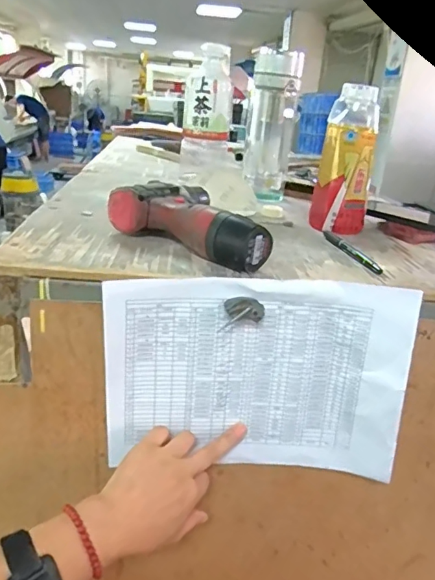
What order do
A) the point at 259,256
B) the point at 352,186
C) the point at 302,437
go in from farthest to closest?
1. the point at 352,186
2. the point at 302,437
3. the point at 259,256

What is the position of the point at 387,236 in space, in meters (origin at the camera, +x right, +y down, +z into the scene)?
(0.232, -0.074, 0.669)

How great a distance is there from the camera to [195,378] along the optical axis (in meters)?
0.49

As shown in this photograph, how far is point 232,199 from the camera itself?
0.75m

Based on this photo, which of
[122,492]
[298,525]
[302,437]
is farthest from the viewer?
[298,525]

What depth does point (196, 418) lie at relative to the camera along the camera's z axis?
502 mm

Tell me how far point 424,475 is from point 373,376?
17.2cm

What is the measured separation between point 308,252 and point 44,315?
11.81 inches

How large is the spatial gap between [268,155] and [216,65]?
0.18 m

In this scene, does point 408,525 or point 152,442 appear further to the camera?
point 408,525

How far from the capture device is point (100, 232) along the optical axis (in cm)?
55.1

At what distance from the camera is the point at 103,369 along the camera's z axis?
18.51 inches

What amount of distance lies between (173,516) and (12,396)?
190 millimetres

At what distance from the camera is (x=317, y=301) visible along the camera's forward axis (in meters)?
0.47

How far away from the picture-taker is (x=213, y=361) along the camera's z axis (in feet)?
1.58

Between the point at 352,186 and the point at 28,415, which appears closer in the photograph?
the point at 28,415

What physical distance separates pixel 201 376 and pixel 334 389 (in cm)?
13.7

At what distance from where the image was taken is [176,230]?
51.2 cm

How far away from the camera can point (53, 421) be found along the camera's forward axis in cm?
48.6

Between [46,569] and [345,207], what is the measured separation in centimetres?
51.7

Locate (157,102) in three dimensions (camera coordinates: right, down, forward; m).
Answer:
(-0.307, -0.958, 2.482)

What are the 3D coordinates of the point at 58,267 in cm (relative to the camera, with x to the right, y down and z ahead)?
(-14.6, -2.1, 44.4)

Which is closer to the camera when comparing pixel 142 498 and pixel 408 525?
pixel 142 498
